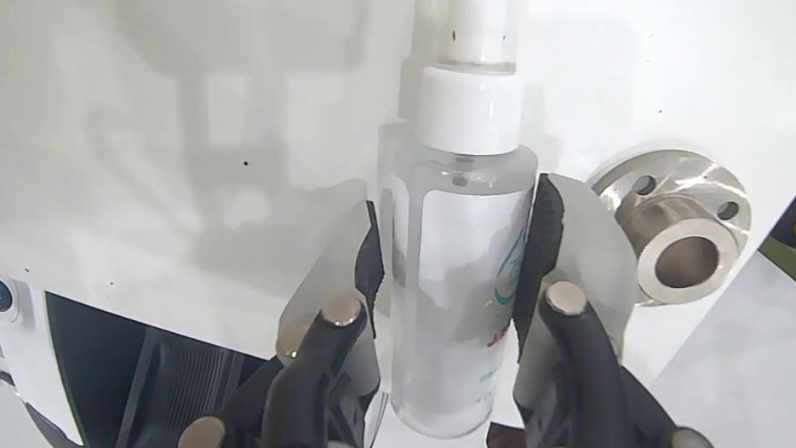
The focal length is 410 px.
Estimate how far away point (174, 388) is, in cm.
60.2
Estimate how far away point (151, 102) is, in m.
0.131
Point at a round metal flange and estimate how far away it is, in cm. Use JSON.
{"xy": [681, 209], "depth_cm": 12.0}
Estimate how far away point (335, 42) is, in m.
0.121
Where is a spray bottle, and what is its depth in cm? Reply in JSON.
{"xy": [461, 171], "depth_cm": 9.6}
